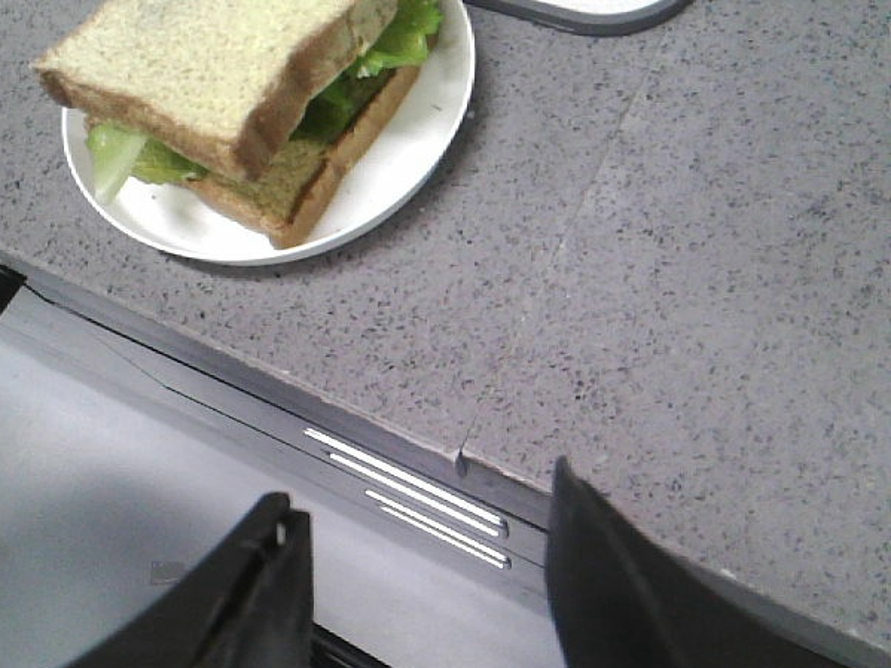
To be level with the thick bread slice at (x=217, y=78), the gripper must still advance 177 mm.
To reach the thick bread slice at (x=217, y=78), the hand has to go left.
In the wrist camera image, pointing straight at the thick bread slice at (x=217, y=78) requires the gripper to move up.
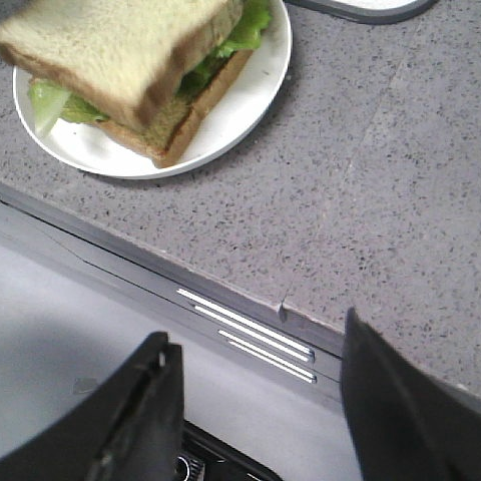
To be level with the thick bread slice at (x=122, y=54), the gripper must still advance 174 mm.
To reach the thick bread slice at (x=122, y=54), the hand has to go left.
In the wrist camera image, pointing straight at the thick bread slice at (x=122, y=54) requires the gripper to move up.
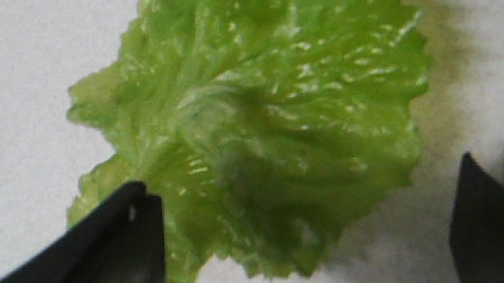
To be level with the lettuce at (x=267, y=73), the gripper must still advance 43 mm.
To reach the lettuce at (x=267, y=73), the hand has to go left.
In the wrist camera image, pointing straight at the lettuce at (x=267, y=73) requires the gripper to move up.
